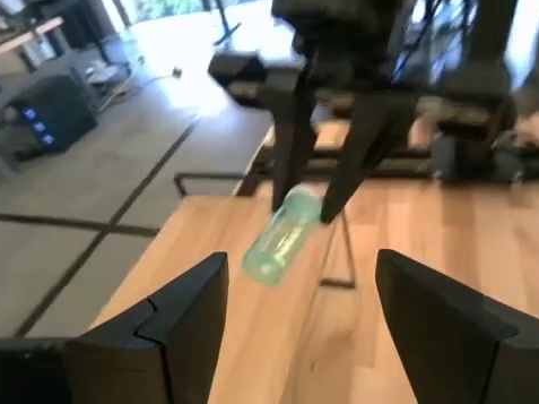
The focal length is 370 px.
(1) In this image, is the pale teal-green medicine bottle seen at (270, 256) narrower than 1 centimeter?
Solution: no
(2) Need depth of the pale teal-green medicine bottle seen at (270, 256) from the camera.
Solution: 18.6 centimeters
